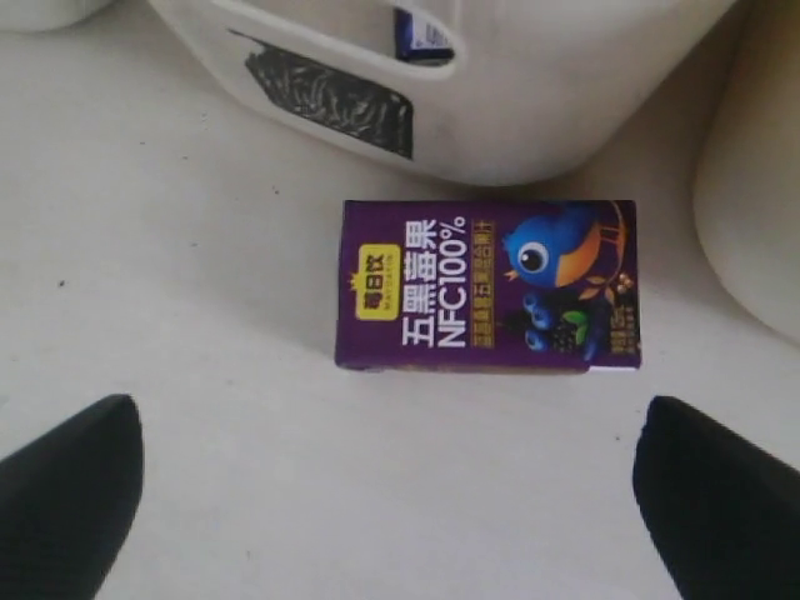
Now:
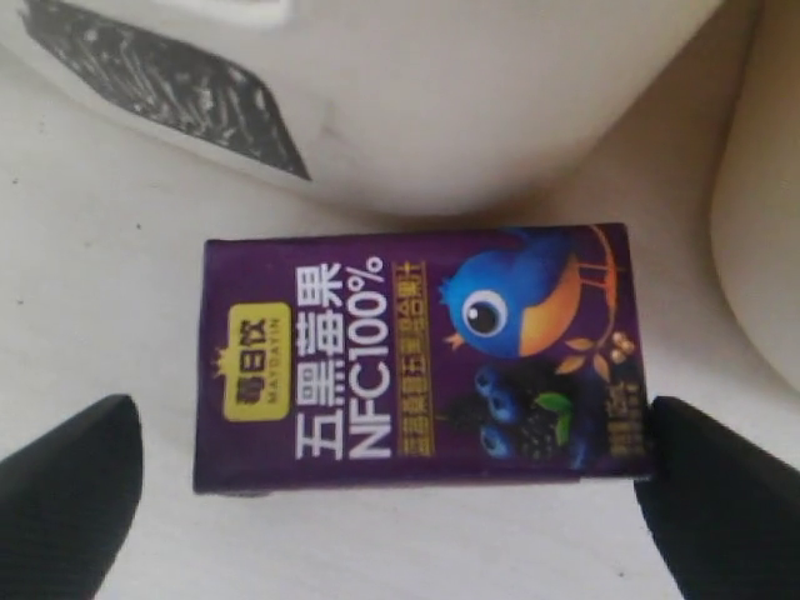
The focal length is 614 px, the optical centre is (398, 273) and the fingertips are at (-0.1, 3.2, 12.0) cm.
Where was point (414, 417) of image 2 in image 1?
[481, 323]
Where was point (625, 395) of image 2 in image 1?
[624, 314]
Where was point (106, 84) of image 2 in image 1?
[283, 94]
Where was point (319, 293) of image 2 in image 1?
[420, 239]
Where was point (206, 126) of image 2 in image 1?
[348, 123]
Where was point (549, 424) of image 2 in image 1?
[571, 331]
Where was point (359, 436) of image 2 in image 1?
[444, 333]
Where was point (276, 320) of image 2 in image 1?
[391, 256]
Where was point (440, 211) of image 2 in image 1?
[496, 184]
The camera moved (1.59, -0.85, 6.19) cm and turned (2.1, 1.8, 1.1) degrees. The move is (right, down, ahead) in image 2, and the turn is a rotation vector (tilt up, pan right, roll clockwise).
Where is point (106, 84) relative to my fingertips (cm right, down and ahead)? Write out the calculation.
In image 1: (283, 94)
Lens distortion: small
With the camera's turn undone = (283, 94) rotated by (-2.1, -1.8, -1.1) degrees = (261, 120)
Parallax in x = 261 - 106 = 155 px
Pixels from centre = 261 - 398 = -137 px
Depth = (focal length * move right - pixels from centre * move ahead) / parallax = (614 * 1.59 - (-137) * 6.19) / 155 = (976.26 - (-848.03)) / 155 = 1824.29 / 155 = 11.8 cm
Right of the camera = (x - centre x) * depth / focal length = (106 - 398) * 11.8 / 614 = -5.6 cm
Down from the camera = (y - centre y) * depth / focal length = (84 - 273) * 11.8 / 614 = -3.6 cm
Offset = (right, down, depth) - fingertips = (-5.6, -3.6, 11.8) - (-0.1, 3.2, 12.0) = (-5.5, -6.8, -0.2) cm
Between the fingers? no
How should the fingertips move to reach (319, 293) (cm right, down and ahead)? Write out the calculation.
In image 1: (420, 239)
Lens distortion: small
With the camera's turn undone = (420, 239) rotated by (-2.1, -1.8, -1.1) degrees = (400, 261)
Parallax in x = 400 - 319 = 81 px
Pixels from centre = 400 - 398 = 2 px
Depth = (focal length * move right - pixels from centre * move ahead) / parallax = (614 * 1.59 - 2 * 6.19) / 81 = (976.26 - 12.38) / 81 = 963.88 / 81 = 11.9 cm
Right of the camera = (x - centre x) * depth / focal length = (319 - 398) * 11.9 / 614 = -1.5 cm
Down from the camera = (y - centre y) * depth / focal length = (293 - 273) * 11.9 / 614 = 0.4 cm
Offset = (right, down, depth) - fingertips = (-1.5, 0.4, 11.9) - (-0.1, 3.2, 12.0) = (-1.4, -2.8, -0.1) cm
Between the fingers? no
